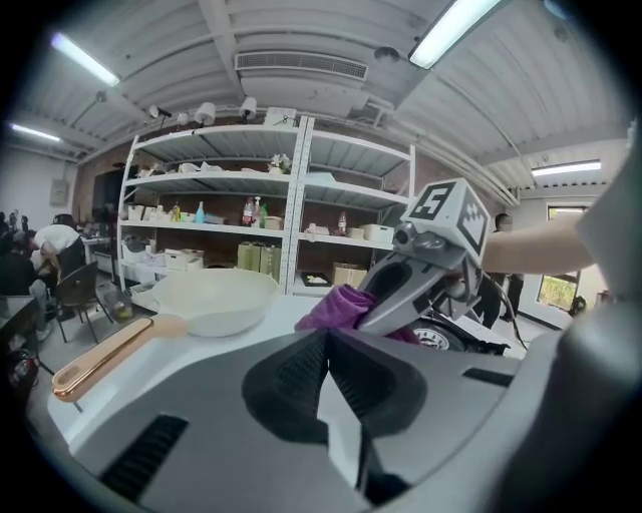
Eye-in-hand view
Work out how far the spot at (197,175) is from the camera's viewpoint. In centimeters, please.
92.4 cm.
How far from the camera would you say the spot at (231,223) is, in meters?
1.097 m.
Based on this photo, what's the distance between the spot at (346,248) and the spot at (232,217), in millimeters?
1284 mm.
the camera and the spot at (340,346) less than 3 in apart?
No.
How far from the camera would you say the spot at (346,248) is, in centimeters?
184.8 cm.
